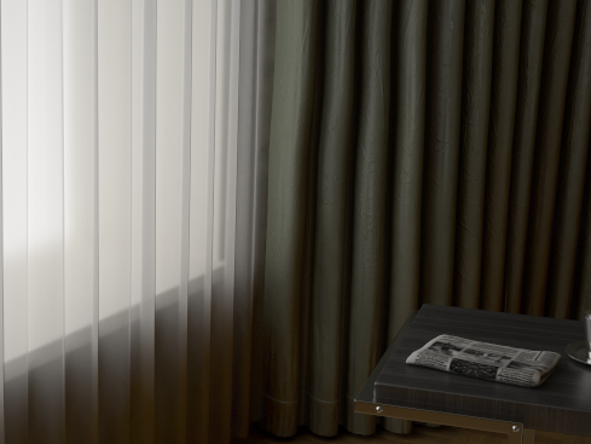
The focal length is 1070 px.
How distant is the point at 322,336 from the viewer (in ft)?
9.10

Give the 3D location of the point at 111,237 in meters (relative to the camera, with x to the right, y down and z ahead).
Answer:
(-0.36, 0.03, 2.11)

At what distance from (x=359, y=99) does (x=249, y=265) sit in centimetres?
50

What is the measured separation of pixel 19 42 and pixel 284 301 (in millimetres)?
1144

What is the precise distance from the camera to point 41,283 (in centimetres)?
194

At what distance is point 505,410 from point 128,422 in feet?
2.72

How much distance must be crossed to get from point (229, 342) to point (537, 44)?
113 centimetres

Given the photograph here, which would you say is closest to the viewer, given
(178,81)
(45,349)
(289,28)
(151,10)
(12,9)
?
(12,9)

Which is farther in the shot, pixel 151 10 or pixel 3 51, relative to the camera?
pixel 151 10

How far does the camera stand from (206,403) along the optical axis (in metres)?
2.51

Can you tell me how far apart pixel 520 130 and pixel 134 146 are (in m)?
1.19

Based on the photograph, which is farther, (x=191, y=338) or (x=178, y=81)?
(x=191, y=338)

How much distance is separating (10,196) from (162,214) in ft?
1.69

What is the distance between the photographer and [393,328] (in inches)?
110

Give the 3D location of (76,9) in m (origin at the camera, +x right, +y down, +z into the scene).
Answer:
(-0.40, -0.39, 1.93)

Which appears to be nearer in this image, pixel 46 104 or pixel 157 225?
pixel 46 104

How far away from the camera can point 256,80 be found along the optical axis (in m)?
2.54

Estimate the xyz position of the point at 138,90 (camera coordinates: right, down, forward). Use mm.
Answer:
(-312, -262, 2119)

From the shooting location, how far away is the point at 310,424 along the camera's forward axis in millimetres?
2833

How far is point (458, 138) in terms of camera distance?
8.99ft

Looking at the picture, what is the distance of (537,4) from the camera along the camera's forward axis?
9.14ft

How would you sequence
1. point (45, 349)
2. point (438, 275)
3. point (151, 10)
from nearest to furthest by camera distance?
point (45, 349) < point (151, 10) < point (438, 275)

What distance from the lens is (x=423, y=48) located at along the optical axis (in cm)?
264
